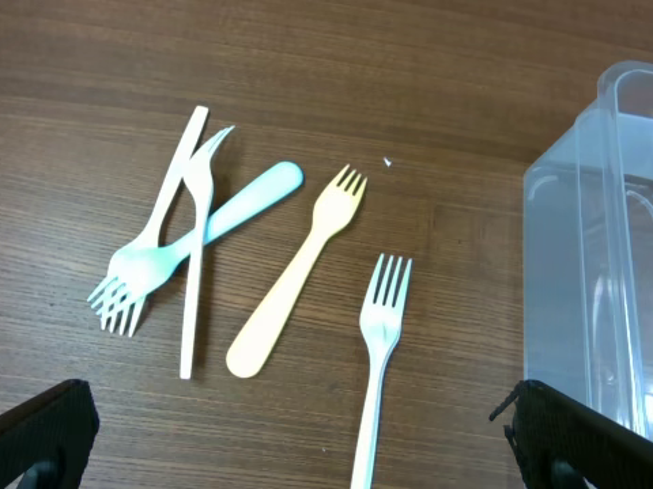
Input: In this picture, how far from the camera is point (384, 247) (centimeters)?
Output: 30.0 cm from the camera.
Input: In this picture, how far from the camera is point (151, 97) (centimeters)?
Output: 31.6 cm from the camera.
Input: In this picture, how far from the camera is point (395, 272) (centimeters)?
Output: 29.5 cm from the camera.
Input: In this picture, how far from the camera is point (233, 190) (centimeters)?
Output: 30.0 cm from the camera.
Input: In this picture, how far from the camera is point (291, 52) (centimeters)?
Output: 34.5 cm from the camera.
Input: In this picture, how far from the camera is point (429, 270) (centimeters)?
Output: 29.9 cm from the camera.
